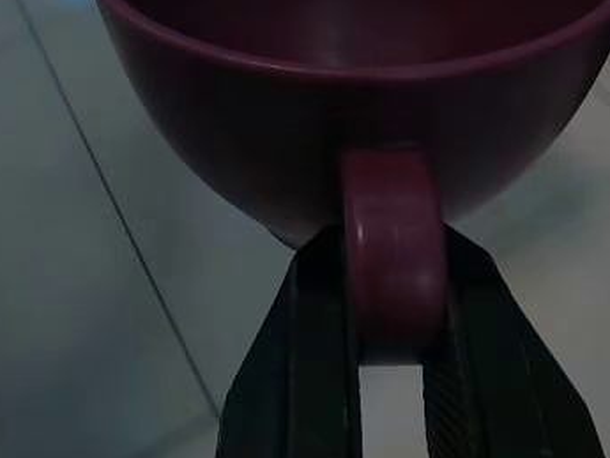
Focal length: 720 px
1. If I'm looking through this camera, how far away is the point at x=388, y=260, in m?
0.08 m.
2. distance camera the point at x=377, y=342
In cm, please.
8 cm.
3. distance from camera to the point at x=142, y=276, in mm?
808 mm.
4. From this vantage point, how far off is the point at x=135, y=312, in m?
0.80 m.
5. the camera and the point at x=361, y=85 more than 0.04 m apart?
Yes.
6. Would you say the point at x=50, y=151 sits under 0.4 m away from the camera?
No.
